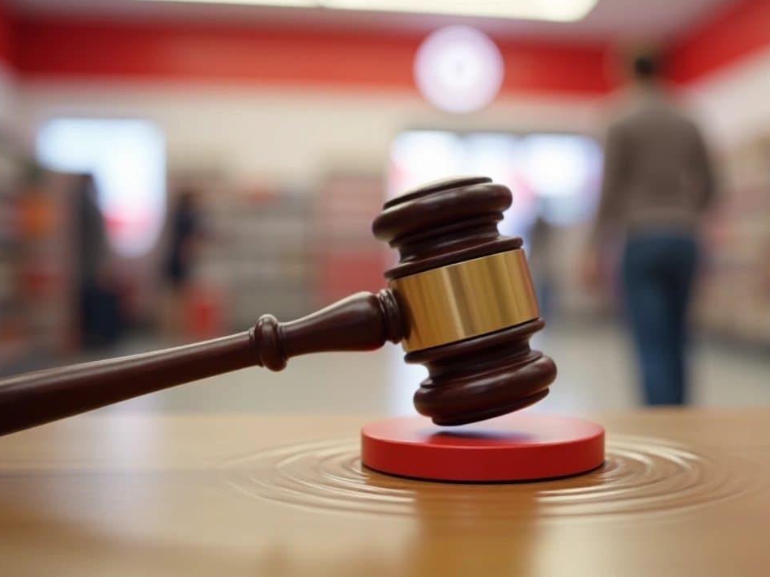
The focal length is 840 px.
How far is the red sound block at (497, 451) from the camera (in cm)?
59.5
